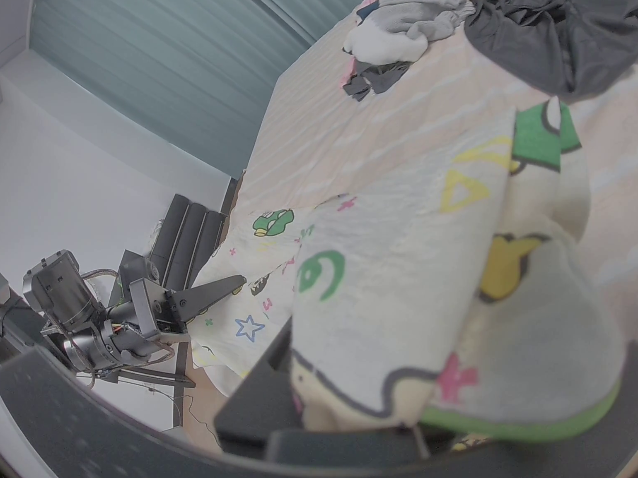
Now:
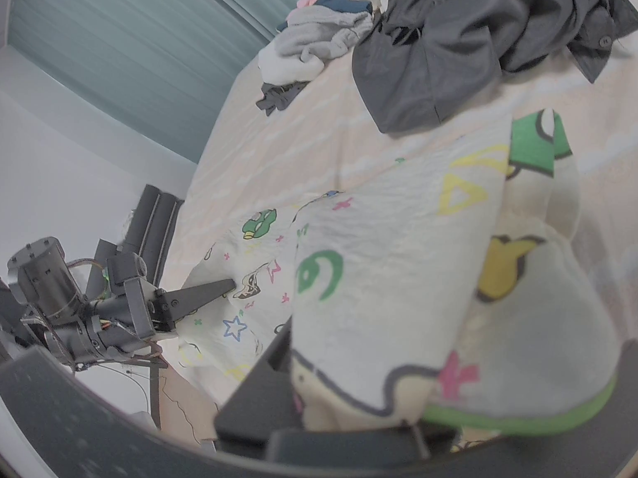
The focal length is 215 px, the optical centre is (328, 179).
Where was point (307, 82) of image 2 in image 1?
[410, 63]
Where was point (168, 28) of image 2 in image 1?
[203, 32]
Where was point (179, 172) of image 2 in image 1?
[209, 182]
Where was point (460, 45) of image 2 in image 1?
[620, 26]
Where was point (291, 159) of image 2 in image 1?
[434, 134]
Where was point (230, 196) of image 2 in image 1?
[332, 188]
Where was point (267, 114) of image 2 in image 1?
[358, 98]
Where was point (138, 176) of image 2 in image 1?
[167, 185]
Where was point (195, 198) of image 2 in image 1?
[257, 198]
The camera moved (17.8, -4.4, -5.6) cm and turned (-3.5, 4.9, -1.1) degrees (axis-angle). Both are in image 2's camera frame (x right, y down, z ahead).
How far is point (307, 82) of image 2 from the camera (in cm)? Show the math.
In image 1: (410, 63)
Lens distortion: too large to triangulate
Estimated depth ≈ 43.2 cm
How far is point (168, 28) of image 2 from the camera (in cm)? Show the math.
In image 1: (203, 32)
Lens distortion: too large to triangulate
Estimated depth ≈ 107.3 cm
